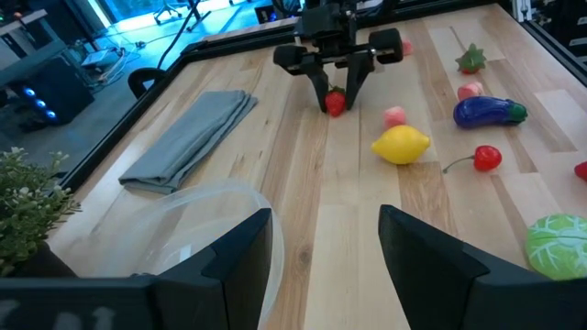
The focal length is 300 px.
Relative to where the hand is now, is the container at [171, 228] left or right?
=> Left.
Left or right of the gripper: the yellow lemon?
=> Right.
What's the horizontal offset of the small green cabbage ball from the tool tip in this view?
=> 17.8 cm to the right.
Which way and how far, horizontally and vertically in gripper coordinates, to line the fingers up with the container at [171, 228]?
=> 16.4 cm to the left, then 13.9 cm down.
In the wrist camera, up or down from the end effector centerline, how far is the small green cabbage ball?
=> 6.2 cm down.
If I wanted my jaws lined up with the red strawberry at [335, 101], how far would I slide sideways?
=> 4.6 cm to the right.
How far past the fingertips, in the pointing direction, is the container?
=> 22.0 cm.
